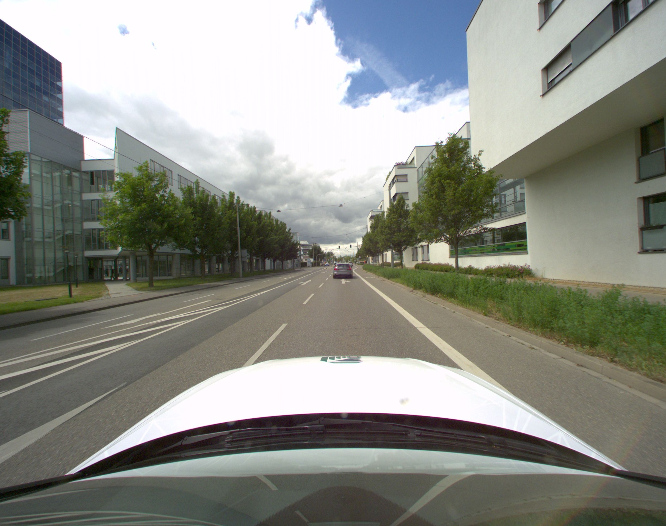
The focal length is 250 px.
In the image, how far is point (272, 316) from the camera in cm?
719

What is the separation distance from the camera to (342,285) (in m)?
15.7

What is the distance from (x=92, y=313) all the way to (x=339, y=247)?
65.1 meters

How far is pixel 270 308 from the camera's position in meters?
8.48

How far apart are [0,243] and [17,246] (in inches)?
49.0

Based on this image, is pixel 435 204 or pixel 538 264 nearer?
pixel 435 204

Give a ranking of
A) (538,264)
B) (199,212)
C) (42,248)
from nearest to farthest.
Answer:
(538,264) → (199,212) → (42,248)

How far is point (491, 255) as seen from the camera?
20.7 meters

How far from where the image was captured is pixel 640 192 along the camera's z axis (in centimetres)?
1019

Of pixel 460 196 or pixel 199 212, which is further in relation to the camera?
pixel 199 212

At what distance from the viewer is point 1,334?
7272 mm

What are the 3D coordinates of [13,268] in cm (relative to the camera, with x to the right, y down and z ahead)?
(-3411, 70, 2621)

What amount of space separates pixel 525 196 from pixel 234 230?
35023mm

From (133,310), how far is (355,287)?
10.3 m

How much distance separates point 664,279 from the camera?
9566mm

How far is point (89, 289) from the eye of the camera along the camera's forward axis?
2000 cm

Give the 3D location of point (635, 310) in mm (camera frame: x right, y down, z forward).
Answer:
(6031, 971, 5054)

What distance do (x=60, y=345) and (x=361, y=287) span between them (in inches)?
454

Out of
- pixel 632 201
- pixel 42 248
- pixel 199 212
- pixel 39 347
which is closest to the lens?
pixel 39 347

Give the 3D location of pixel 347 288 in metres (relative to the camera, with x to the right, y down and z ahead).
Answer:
(0.56, 1.48, 14.03)

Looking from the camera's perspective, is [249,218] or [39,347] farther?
[249,218]

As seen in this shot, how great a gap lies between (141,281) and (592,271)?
1437 inches

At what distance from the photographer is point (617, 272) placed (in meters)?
11.2
